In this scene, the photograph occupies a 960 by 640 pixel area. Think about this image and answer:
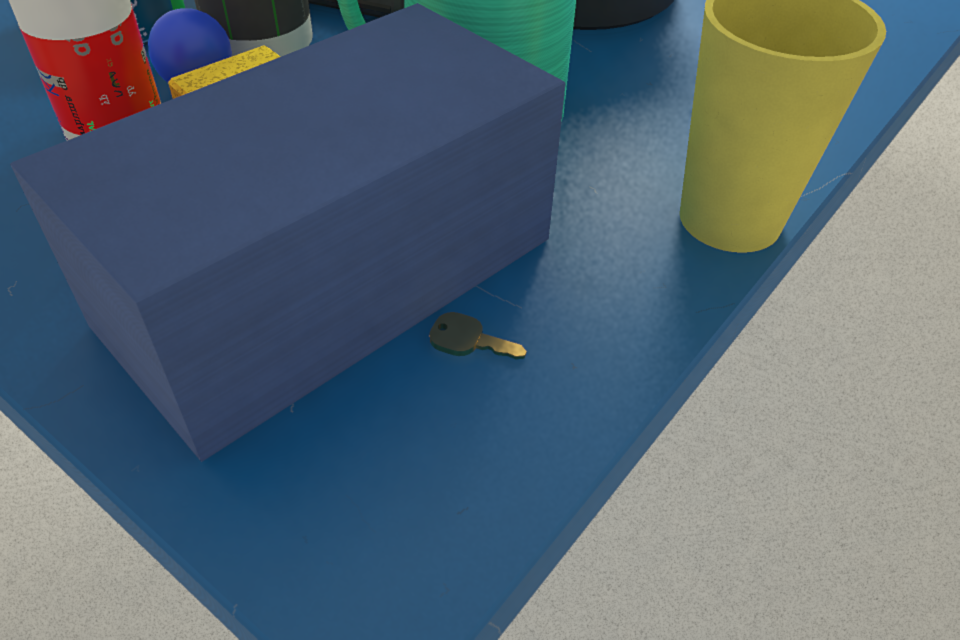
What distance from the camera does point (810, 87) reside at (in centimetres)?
29.7

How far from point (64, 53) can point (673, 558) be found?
1.058 m

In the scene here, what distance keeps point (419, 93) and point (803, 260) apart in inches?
58.28

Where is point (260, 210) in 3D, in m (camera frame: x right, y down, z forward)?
(-0.069, -0.034, 0.254)

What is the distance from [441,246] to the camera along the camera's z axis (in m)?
0.314

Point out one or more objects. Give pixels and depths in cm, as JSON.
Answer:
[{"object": "ball", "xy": [186, 42], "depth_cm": 41.9}, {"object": "key", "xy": [469, 337], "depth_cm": 32.4}]

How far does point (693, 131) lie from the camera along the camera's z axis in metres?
0.345

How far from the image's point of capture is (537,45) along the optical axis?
380mm

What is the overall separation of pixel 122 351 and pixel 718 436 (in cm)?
116.7

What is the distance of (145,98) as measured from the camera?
0.361 metres

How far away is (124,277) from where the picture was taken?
0.232 metres

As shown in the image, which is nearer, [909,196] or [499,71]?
[499,71]

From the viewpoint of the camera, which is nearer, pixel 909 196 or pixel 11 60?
pixel 11 60

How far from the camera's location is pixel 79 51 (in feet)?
1.081

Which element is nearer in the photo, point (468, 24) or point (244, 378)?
point (244, 378)

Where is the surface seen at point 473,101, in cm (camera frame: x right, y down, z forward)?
(-0.2, -8.1, 30.0)

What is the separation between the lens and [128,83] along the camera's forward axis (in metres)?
0.349

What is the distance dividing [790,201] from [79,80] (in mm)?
305
